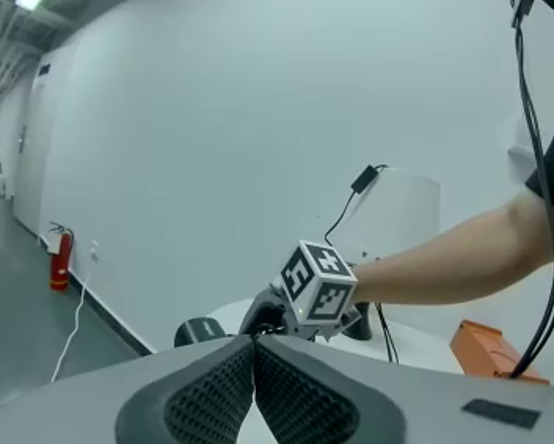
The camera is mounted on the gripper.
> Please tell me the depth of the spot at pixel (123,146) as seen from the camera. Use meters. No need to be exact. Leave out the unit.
1.11
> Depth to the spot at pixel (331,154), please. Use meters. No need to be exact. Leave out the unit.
0.71
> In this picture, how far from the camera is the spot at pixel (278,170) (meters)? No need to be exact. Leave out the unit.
0.79
